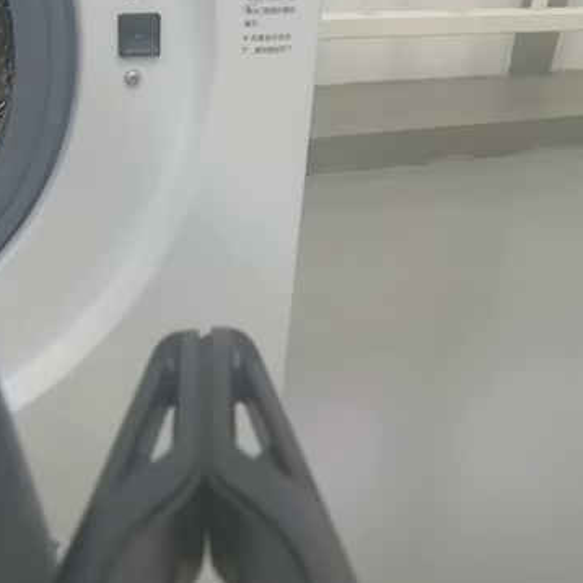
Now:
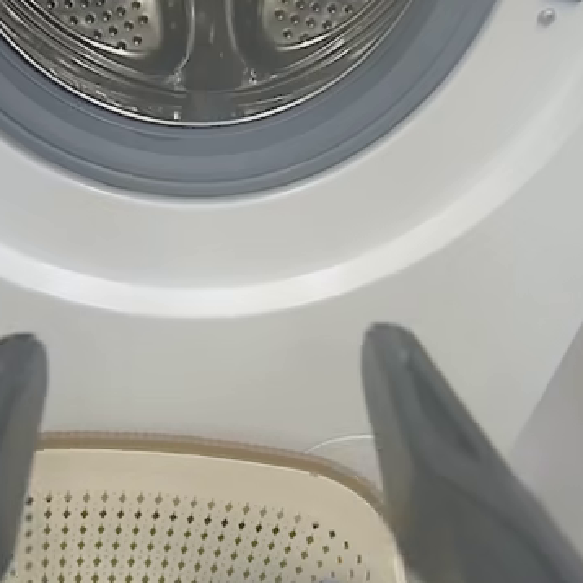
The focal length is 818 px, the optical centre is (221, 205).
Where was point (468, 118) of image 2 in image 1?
[94, 192]
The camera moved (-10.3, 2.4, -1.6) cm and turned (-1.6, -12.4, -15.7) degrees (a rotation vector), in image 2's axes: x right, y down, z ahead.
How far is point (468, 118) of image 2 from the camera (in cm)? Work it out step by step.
In image 1: (94, 192)
Lens distortion: small
Corrected for the turn = (94, 192) rotated by (1.6, 12.4, 15.7) degrees = (281, 160)
Disparity in x = 281 - 468 = -187 px
Pixels from centre = 281 - 221 = 60 px
Depth = (focal length * move right - pixels from centre * move ahead) / disparity = (818 * (-10.3) - 60 * (-1.6)) / (-187) = (-8425.4 - (-96)) / (-187) = -8329.4 / (-187) = 44.5 cm
